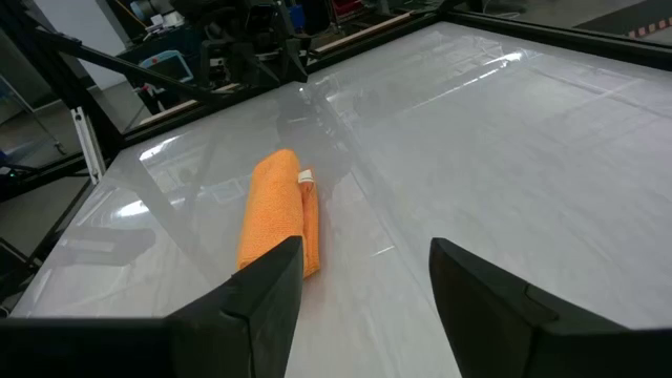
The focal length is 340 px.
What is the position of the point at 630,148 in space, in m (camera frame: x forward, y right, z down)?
(0.280, 0.245, -0.035)

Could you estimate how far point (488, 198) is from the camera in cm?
28.6

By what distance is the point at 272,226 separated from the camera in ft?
0.914

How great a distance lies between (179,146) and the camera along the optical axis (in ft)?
2.068

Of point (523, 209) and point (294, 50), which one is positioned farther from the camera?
point (294, 50)

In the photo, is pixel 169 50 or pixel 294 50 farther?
pixel 169 50

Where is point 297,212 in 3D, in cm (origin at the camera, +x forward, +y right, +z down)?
(29.9, -3.5, 2.0)

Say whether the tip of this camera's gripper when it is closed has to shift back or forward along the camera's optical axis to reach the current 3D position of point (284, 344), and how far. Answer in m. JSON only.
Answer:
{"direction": "back", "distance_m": 0.027}

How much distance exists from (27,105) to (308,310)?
4.632 m

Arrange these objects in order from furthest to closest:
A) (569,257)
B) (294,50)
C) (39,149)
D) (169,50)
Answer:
(39,149)
(169,50)
(294,50)
(569,257)

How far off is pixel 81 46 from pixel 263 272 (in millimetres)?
748

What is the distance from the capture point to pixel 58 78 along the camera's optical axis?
589 mm

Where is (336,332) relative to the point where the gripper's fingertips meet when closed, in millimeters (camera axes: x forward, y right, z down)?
(123, -11, 79)

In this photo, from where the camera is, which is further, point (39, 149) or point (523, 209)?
point (39, 149)

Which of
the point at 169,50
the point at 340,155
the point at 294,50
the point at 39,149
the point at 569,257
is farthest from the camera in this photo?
the point at 39,149

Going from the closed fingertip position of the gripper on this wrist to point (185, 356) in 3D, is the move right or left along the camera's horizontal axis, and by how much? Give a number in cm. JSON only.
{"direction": "left", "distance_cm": 2.7}

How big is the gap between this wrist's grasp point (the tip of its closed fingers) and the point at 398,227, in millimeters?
190

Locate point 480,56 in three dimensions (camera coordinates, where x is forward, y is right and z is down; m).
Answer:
(0.528, 0.225, -0.210)

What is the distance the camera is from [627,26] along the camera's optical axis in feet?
7.435

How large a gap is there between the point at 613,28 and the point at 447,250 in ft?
10.141

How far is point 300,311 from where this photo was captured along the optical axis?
256 mm

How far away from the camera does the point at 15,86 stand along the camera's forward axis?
3.437m

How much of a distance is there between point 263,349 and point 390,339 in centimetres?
17.1

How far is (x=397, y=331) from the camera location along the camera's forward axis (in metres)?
0.219

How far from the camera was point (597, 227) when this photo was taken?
0.233 m

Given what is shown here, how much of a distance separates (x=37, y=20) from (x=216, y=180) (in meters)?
0.438

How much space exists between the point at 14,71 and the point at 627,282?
483.9 cm
